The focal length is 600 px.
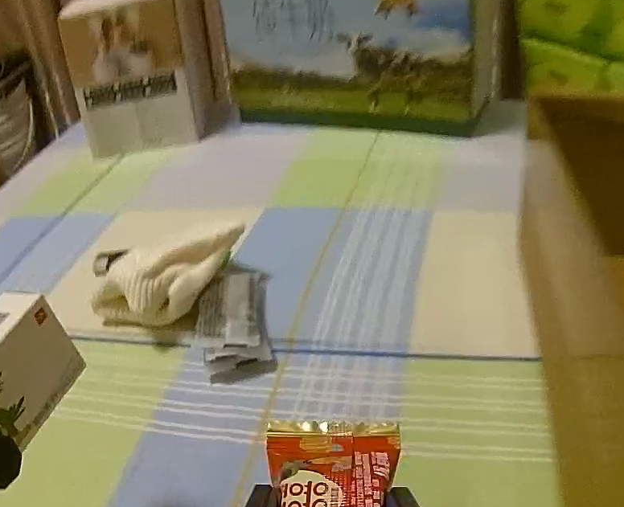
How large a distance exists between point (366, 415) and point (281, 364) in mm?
69

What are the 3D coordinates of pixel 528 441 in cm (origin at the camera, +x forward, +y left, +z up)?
(29.8, -11.7, -9.9)

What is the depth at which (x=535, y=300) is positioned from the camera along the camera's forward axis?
364 mm

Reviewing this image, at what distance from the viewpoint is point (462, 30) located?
55.7cm

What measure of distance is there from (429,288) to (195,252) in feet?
0.535

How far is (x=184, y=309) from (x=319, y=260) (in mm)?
116

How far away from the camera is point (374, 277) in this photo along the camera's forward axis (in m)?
0.436

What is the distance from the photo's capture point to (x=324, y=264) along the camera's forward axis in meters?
0.457

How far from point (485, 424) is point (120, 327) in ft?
0.868

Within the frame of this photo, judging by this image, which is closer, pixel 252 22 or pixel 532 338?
pixel 532 338

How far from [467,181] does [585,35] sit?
248 millimetres

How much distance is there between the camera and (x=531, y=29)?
665 mm

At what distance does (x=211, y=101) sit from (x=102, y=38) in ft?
0.521

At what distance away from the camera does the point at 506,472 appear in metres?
0.284

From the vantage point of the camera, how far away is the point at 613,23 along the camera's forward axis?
21.89 inches

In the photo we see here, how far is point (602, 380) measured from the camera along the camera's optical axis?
0.653ft

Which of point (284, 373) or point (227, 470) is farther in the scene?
point (284, 373)

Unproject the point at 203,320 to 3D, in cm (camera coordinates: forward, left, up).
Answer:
(37.8, 6.9, -4.2)

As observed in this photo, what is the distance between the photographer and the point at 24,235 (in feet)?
1.860

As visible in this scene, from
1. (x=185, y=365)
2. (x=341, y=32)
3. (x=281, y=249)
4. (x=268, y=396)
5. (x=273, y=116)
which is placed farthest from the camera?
(x=273, y=116)

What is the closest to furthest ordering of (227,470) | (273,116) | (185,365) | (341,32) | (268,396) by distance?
1. (227,470)
2. (268,396)
3. (185,365)
4. (341,32)
5. (273,116)

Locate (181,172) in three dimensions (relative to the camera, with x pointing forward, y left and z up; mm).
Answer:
(629, 138, 89)

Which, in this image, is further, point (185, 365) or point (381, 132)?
point (381, 132)
